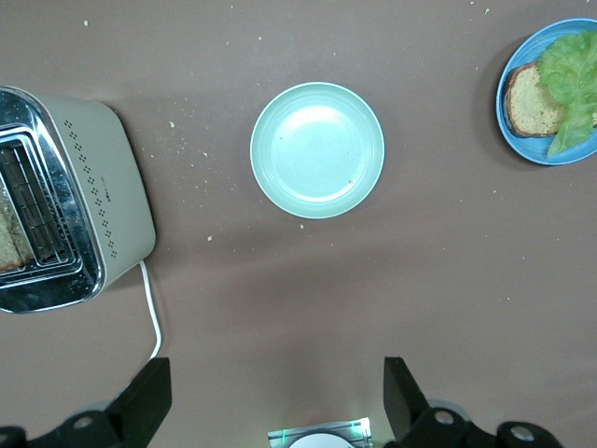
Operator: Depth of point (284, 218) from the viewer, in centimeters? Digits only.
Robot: 58.2
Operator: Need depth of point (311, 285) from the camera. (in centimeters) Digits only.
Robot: 61.0
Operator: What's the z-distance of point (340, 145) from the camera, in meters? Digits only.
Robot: 0.549
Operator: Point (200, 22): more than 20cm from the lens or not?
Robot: Yes
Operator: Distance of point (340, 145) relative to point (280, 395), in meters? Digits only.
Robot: 0.461
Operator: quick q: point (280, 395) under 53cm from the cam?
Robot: No
